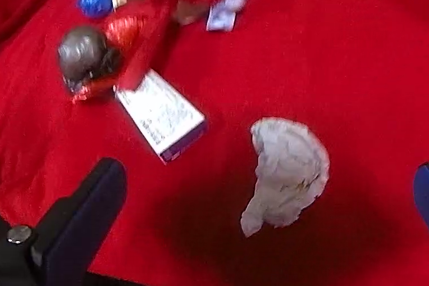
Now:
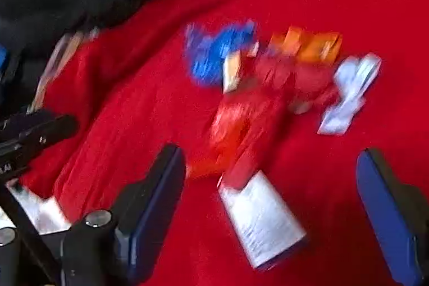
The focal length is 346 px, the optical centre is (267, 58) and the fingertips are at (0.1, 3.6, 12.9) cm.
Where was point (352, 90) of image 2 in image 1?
out of view
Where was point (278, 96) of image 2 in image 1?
[164, 2]
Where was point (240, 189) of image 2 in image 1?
[135, 88]
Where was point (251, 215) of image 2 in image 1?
[148, 109]
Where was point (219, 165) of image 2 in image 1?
[112, 78]
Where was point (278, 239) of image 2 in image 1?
[178, 123]
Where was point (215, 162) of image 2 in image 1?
[109, 77]
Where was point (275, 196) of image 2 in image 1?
[170, 89]
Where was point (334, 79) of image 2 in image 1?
out of view
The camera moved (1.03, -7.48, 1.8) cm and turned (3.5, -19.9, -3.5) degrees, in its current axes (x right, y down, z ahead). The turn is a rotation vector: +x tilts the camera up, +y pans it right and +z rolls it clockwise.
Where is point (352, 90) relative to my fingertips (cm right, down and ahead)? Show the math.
Same point in image 1: out of view, so can't triangulate
Depth by eye ≈ 30.7 cm
Right of the camera ≈ 7.7 cm
Down from the camera ≈ 2.9 cm
Offset = (right, down, depth) - fingertips = (7.7, 2.9, 30.7) - (0.1, 3.6, 12.9) = (7.6, -0.7, 17.8) cm
Is that point where the fingertips would close? no
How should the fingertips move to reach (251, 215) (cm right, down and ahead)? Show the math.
Same point in image 1: (148, 109)
Lens distortion: too large to triangulate
Depth by eye ≈ 26.3 cm
Right of the camera ≈ -1.3 cm
Down from the camera ≈ 12.9 cm
Offset = (right, down, depth) - fingertips = (-1.3, 12.9, 26.3) - (0.1, 3.6, 12.9) = (-1.4, 9.3, 13.4) cm
Is that point where the fingertips would close? no
